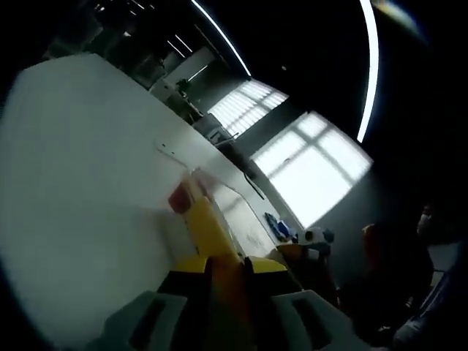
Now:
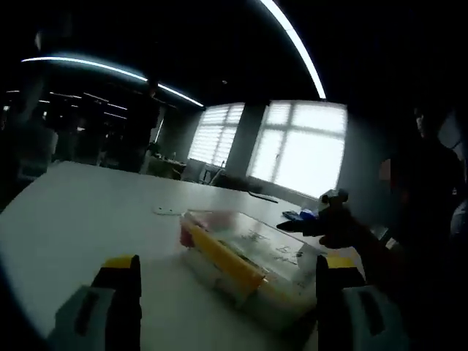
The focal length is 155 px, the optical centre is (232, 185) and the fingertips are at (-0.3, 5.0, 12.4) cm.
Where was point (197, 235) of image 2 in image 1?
[198, 207]
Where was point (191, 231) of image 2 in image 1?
[195, 201]
